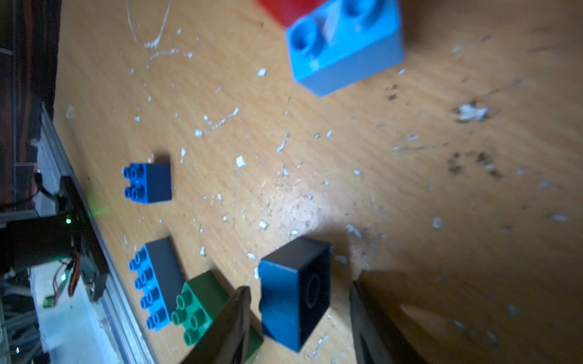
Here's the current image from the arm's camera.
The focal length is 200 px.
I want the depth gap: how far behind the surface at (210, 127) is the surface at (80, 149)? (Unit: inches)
6.6 inches

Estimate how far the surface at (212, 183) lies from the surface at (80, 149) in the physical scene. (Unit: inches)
12.7 inches

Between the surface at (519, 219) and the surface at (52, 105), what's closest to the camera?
the surface at (519, 219)

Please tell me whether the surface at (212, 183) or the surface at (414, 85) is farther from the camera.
the surface at (212, 183)

